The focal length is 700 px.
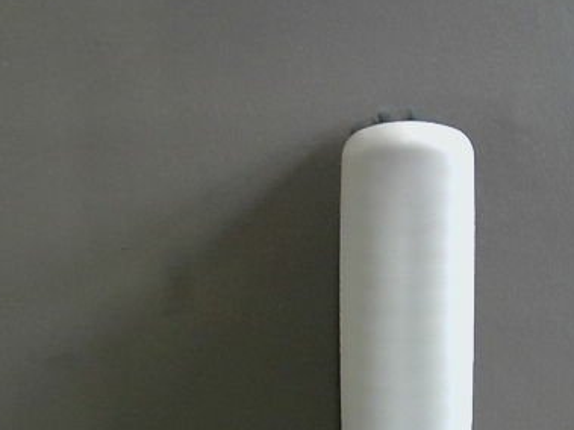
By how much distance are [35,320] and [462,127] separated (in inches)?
7.19

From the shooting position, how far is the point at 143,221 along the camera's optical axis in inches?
10.76

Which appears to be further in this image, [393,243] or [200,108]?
[200,108]

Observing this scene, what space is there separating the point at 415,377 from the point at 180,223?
0.112 meters

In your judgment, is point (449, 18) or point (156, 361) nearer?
point (449, 18)

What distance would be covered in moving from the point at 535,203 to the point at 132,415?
177mm

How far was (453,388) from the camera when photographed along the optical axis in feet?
0.686

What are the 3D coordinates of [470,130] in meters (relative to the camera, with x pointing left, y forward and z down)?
(-0.068, 0.260, -0.031)

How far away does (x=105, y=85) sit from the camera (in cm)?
27.0

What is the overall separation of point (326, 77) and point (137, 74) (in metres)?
0.072

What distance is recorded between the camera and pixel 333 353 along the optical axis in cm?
27.1

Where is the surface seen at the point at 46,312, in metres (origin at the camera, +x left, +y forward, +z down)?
(0.096, 0.280, 0.039)

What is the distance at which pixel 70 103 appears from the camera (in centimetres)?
27.2

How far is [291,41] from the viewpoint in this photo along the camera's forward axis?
0.263 metres

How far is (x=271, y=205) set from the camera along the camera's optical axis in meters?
0.268

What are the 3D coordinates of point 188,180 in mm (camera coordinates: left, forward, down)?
(38, 270, -13)

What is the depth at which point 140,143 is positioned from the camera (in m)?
0.271

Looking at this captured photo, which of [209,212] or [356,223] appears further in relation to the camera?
[209,212]

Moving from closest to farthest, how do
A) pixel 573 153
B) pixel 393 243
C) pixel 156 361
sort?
pixel 393 243
pixel 573 153
pixel 156 361

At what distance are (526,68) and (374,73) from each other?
5.5 cm

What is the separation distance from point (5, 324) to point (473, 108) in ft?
0.661

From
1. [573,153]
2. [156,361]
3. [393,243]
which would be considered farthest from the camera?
[156,361]

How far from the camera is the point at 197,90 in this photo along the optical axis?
26.7cm
